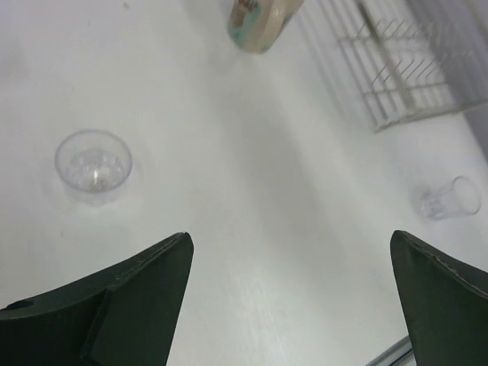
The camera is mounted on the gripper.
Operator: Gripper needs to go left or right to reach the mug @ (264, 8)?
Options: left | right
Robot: left
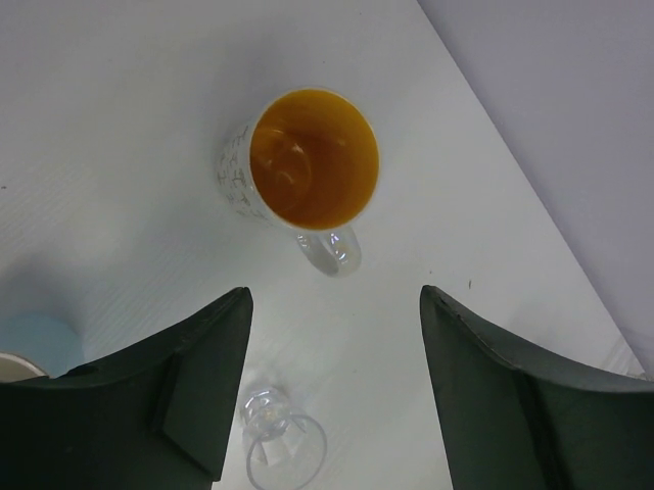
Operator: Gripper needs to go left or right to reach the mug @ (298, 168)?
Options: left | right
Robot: left
